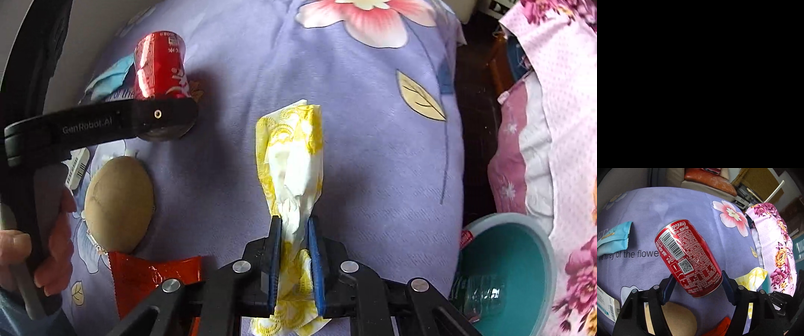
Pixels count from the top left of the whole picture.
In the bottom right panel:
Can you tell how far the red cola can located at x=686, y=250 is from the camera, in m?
0.079
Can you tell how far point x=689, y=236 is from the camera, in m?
0.082
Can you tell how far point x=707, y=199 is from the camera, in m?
0.217
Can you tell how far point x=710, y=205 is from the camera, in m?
0.208
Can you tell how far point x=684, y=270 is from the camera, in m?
0.082
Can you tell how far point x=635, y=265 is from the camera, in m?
0.104
